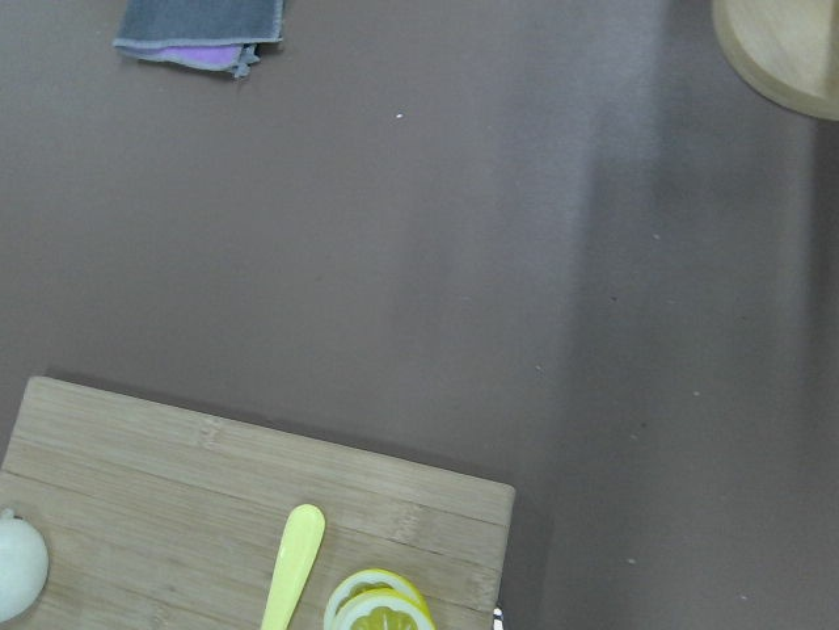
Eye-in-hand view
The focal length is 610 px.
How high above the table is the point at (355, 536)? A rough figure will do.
0.02 m
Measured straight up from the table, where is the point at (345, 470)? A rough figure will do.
0.02 m
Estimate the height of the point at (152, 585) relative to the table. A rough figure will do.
0.02 m
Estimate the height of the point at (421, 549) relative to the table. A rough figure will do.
0.02 m
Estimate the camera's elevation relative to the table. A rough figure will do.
0.36 m
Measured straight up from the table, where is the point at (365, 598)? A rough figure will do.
0.03 m
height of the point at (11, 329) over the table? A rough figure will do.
0.00 m
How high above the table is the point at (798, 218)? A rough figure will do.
0.00 m
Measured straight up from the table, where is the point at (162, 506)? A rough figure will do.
0.02 m
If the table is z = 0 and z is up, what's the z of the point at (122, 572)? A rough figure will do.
0.02 m
